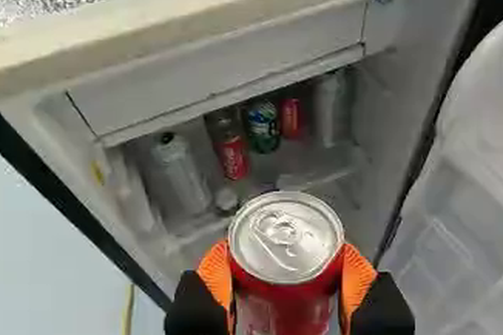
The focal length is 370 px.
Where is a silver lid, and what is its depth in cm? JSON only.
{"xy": [284, 235], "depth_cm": 16.9}
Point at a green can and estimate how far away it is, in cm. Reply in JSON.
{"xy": [261, 119], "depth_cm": 62.8}
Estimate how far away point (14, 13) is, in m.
0.27
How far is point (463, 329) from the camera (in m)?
0.52
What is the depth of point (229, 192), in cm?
67.3
